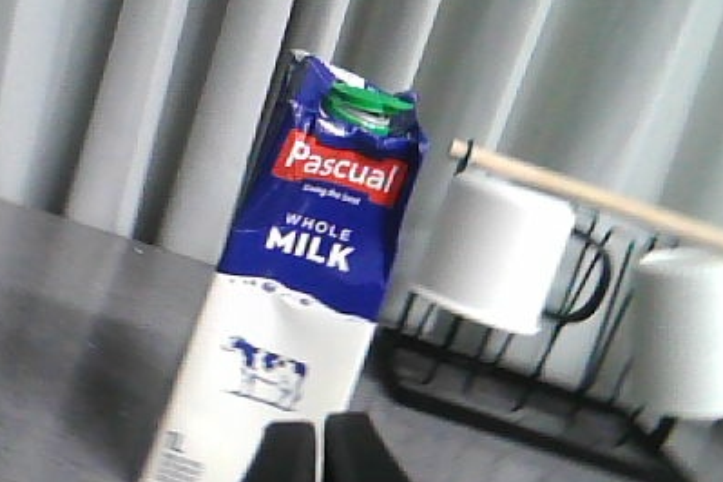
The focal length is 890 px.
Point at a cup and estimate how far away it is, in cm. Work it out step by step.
Position in the image: (694, 332)
Edges: (714, 418), (718, 256)
Apparent size = sqrt((718 - 714)**2 + (418 - 256)**2) = 162 px
True size ~ 10.8 cm
Distance from the camera = focal length * true size / apparent size = 890 * 10.8 / 162 = 59.3 cm
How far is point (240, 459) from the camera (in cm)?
38.2
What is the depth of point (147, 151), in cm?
76.6
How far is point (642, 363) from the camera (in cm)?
62.2
